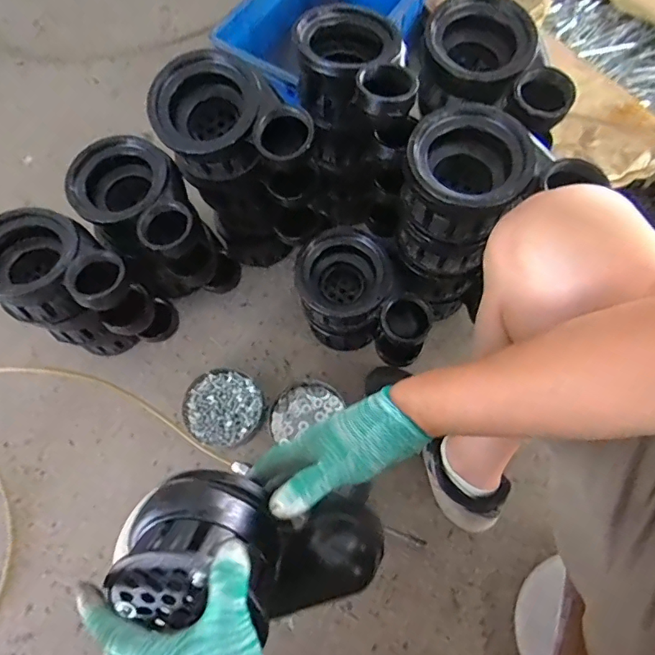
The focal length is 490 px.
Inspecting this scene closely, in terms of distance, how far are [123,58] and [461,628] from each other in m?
1.315

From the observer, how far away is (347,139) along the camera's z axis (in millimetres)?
715

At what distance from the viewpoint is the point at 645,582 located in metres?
0.395

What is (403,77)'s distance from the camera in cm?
60.5

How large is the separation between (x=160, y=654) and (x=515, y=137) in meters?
0.613

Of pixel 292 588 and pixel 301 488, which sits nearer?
pixel 301 488

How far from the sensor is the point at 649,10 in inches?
38.06

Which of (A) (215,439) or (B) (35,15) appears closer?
(A) (215,439)

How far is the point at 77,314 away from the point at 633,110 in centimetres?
104.7

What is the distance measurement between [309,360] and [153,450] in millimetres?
304

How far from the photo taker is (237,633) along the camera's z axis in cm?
32.8

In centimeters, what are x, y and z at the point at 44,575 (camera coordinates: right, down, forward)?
(-43.6, 38.1, 74.7)

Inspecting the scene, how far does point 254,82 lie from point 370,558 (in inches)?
22.45

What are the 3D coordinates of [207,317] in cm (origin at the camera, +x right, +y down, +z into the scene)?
(-22.0, -1.9, 89.3)

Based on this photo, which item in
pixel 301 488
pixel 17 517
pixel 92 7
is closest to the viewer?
pixel 301 488

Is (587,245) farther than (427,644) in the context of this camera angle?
No

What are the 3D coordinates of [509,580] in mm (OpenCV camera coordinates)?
(274, 380, 729)

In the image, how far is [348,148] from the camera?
73.5cm

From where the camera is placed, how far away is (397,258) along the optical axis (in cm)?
73.4

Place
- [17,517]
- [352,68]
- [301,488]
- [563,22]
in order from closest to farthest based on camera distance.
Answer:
[301,488] < [352,68] < [17,517] < [563,22]

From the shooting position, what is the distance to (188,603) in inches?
15.09

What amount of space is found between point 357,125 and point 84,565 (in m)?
0.777

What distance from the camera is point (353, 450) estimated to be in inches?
15.42
